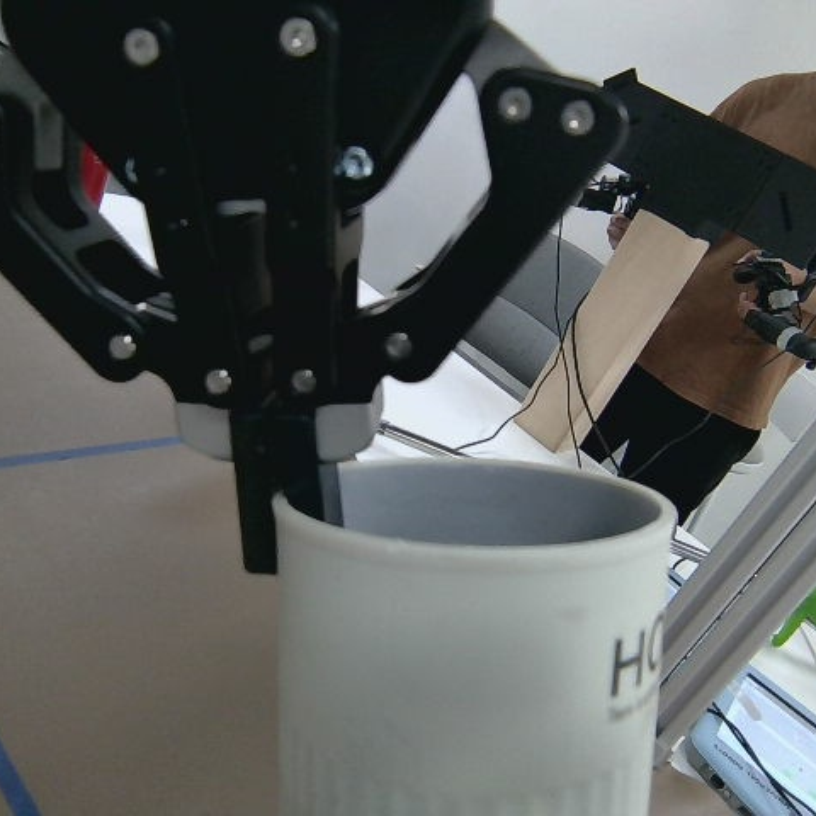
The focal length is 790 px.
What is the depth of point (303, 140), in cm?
12.7
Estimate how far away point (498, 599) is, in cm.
12.8
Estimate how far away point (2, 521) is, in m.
0.504
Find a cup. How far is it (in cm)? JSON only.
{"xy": [471, 629], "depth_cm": 12.9}
